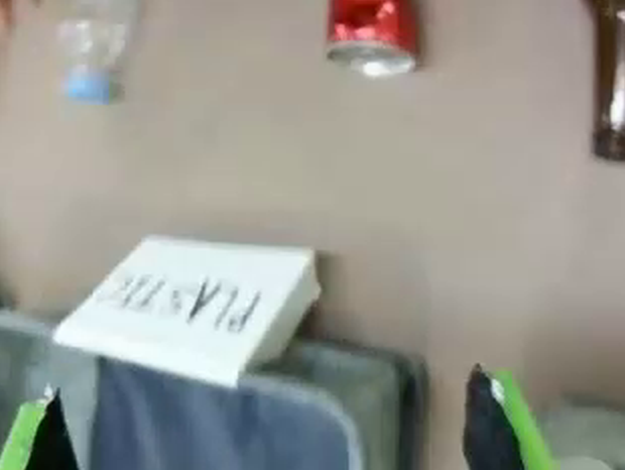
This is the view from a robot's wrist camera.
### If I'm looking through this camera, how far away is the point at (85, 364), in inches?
19.7in

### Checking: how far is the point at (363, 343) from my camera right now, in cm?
43.8cm

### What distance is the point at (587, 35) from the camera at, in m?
0.384m

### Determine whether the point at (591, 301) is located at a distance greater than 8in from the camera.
yes

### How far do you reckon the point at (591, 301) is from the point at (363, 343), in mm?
137mm

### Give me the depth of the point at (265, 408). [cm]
45.6cm

